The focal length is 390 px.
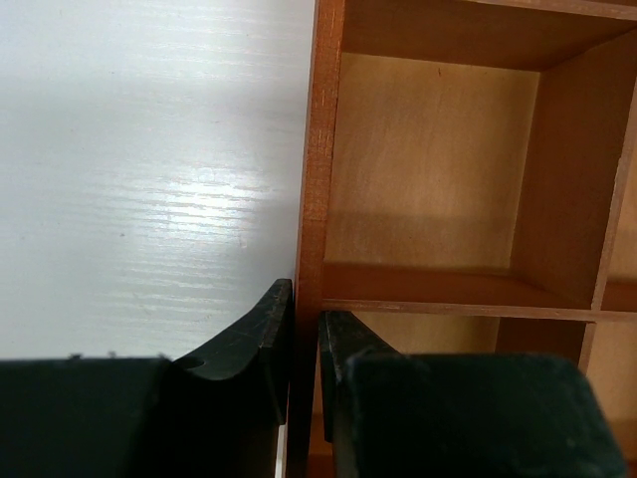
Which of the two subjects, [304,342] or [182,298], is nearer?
[304,342]

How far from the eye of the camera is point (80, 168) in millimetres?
179

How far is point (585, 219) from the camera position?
0.438 ft

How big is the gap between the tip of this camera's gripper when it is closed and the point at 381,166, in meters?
0.069

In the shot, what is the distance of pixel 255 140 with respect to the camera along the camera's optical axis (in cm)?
18.1

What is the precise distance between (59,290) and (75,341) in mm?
26

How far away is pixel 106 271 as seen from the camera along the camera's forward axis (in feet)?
0.613

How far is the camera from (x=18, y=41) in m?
0.169

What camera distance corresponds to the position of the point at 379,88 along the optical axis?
0.166 metres

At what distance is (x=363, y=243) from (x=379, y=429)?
153mm

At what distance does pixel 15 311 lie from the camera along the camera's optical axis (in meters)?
0.188

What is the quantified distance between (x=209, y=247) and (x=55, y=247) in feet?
0.240

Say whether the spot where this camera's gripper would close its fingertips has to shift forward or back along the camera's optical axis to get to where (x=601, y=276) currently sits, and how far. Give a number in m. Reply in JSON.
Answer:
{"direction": "back", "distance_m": 0.021}

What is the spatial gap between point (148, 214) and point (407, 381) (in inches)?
6.97

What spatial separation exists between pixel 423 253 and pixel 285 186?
7.3cm

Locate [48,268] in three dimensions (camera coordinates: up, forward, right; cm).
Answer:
(-1.1, 18.5, -13.1)

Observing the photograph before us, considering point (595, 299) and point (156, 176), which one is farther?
point (156, 176)

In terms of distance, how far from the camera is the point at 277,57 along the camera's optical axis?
176 mm

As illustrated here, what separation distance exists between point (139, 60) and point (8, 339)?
149mm

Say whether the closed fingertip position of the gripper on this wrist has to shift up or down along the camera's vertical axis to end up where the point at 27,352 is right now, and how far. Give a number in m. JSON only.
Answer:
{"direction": "down", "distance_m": 0.037}

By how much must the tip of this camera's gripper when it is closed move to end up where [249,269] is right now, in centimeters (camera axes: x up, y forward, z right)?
(0.4, 4.2, -2.9)

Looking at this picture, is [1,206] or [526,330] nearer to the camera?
[526,330]

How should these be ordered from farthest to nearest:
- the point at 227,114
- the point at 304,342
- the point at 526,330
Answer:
1. the point at 227,114
2. the point at 526,330
3. the point at 304,342

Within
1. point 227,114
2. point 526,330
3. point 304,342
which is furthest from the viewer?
point 227,114

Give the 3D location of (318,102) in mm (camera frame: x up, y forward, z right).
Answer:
(38, 102, -1)

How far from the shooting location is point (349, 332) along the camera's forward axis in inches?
3.62

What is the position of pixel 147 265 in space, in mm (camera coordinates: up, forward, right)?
(-10, 188, -84)
